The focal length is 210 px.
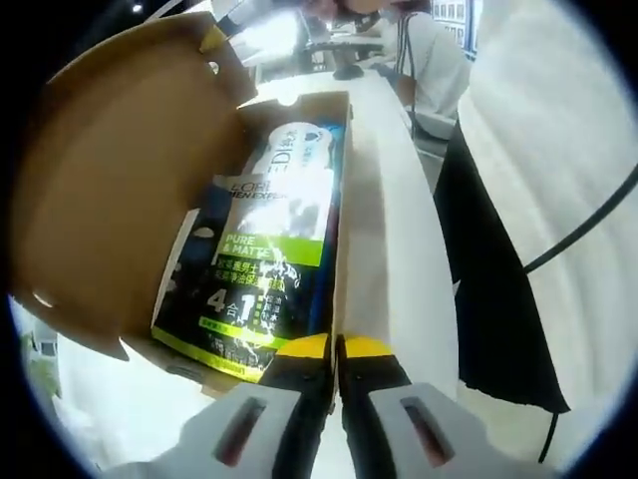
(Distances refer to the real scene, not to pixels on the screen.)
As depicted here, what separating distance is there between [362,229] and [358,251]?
0.026 meters

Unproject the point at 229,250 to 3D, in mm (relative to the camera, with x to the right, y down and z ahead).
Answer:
(-71, 5, 137)

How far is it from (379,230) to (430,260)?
60 mm

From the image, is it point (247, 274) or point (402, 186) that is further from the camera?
point (402, 186)

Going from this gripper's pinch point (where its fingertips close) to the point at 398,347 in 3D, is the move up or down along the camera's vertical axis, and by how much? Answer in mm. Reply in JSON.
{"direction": "down", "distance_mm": 34}

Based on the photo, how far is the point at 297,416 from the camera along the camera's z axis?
49 millimetres

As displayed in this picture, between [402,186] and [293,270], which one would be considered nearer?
[293,270]

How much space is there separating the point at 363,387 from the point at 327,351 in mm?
31

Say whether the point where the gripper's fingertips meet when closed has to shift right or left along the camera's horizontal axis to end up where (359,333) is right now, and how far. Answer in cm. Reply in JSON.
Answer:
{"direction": "right", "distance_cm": 2.6}

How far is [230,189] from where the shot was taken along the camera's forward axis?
169 mm

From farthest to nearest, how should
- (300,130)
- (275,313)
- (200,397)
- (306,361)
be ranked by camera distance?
(300,130), (200,397), (275,313), (306,361)

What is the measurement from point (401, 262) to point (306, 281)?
10.2 cm

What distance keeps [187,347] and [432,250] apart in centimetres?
22.1

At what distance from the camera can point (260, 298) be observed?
0.393 feet

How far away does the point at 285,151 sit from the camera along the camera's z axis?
18.8 cm

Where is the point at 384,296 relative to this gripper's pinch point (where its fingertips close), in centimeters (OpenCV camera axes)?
(4.9, -0.4, 5.0)

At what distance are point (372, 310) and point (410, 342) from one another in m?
0.043

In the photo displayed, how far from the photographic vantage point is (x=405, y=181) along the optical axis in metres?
0.238

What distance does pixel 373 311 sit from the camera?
0.553 feet

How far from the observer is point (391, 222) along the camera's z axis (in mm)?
211

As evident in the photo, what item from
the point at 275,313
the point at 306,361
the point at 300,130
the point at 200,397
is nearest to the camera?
the point at 306,361

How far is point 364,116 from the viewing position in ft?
1.086

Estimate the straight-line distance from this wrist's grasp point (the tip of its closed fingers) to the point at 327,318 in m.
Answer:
0.011

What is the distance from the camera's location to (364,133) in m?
0.300

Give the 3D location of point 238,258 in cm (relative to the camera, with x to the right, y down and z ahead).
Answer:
(-6.2, 1.1, 13.3)

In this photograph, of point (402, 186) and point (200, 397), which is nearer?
point (200, 397)

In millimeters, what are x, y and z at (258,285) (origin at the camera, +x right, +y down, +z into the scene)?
(-45, 26, 124)
